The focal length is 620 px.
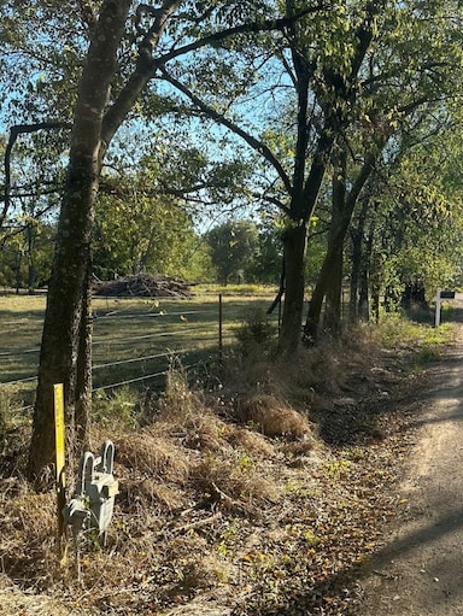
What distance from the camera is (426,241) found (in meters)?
17.6

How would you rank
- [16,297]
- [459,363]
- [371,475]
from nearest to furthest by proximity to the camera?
[371,475]
[459,363]
[16,297]

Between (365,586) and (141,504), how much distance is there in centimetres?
195

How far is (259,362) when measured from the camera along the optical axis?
979 centimetres

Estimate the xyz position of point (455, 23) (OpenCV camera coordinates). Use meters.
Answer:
(3.67, -4.64, 10.24)

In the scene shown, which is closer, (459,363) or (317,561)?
(317,561)

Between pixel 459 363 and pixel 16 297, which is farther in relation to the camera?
pixel 16 297

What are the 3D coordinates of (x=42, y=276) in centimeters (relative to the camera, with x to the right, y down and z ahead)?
(-168, -27, 579)

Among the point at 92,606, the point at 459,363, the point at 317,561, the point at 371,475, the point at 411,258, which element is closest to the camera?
the point at 92,606

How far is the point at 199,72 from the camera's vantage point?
9173 millimetres

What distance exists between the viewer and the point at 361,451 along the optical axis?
7.72 meters

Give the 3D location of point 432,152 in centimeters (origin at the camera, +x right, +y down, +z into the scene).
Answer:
(493, -380, 1518)

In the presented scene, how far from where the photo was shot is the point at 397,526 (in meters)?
5.24

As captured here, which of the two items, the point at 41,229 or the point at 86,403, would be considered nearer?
the point at 86,403

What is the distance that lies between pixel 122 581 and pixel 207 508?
55.6 inches

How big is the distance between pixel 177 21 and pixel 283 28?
1286mm

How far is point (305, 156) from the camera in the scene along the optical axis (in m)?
11.7

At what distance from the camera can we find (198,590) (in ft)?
13.6

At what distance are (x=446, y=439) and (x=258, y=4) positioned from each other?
5901 mm

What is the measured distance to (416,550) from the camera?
15.4ft

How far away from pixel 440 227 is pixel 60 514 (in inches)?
569

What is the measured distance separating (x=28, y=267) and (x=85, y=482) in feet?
15.3

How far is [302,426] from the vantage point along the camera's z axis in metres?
7.89
